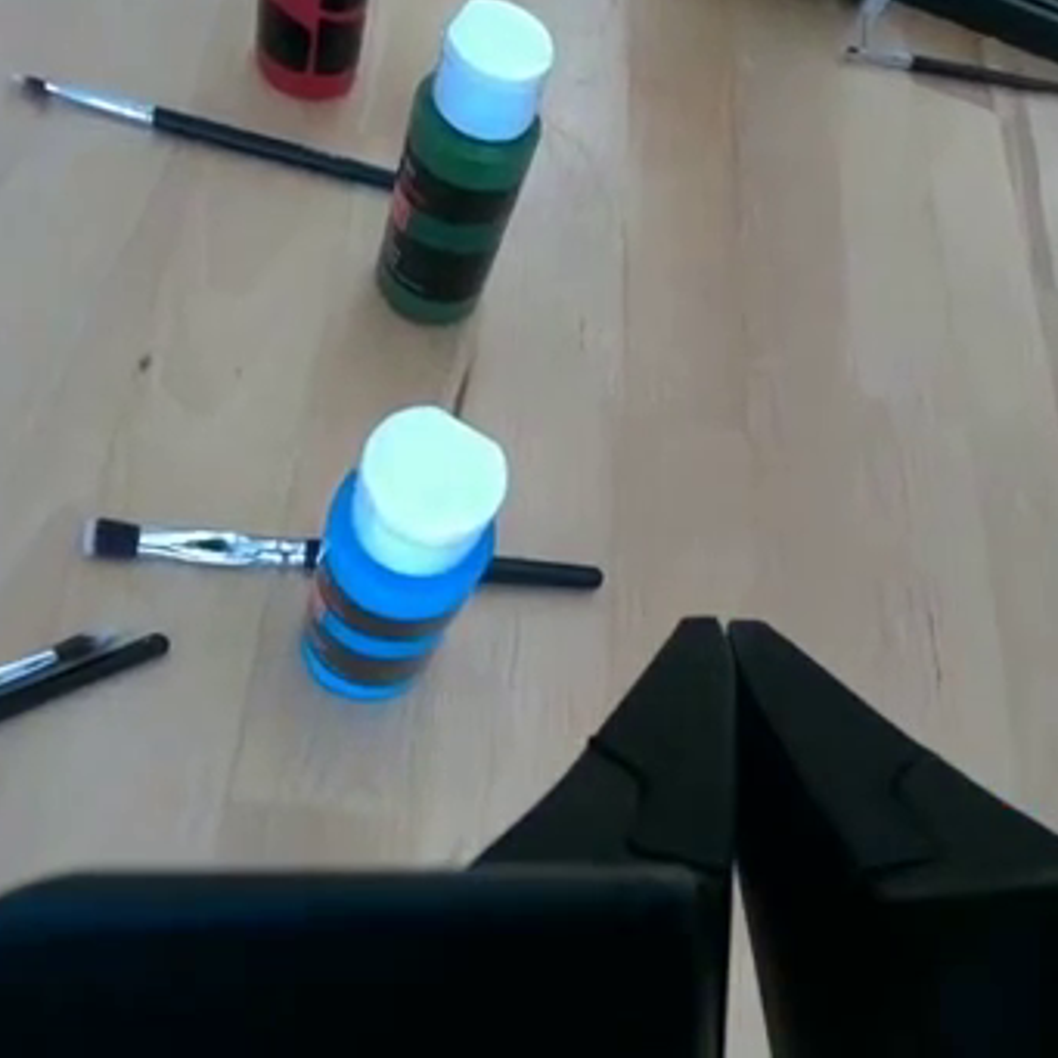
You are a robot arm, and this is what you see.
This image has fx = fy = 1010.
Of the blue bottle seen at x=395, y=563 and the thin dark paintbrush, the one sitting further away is the thin dark paintbrush.
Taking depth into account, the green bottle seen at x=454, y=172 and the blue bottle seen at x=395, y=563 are 12.1 cm apart.
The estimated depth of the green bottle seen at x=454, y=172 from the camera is 26.1 cm.
